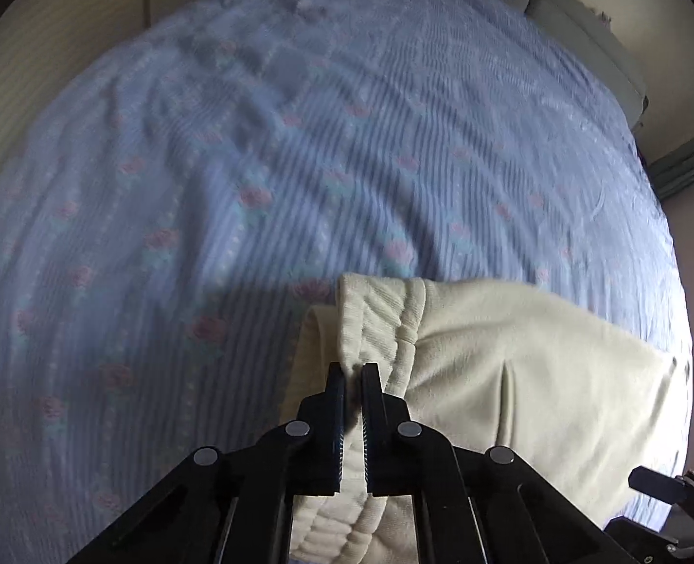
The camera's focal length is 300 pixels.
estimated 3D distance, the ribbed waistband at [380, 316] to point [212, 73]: 275 millimeters.
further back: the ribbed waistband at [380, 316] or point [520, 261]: Point [520, 261].
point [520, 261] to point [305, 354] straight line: 215 millimeters.
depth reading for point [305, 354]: 148 millimeters.
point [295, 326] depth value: 174 millimeters.
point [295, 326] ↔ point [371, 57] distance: 327 millimeters.
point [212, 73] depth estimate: 219 millimeters.
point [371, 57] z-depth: 291 millimeters.
